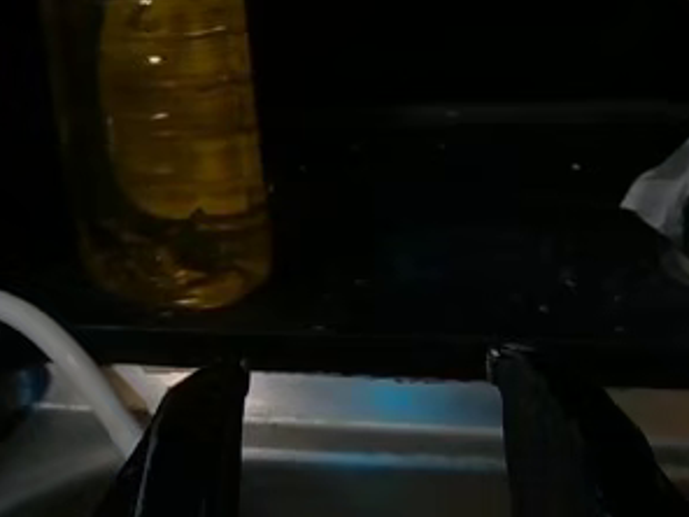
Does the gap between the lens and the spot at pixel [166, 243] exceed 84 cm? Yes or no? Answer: no
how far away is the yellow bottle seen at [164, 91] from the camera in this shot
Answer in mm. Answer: 343 mm
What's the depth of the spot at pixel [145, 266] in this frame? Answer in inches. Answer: 14.4 in
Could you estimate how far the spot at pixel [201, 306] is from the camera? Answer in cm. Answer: 36.0 cm
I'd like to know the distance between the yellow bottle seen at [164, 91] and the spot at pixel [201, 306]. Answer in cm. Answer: 8.2 cm
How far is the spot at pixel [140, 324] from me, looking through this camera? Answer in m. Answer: 0.353 m
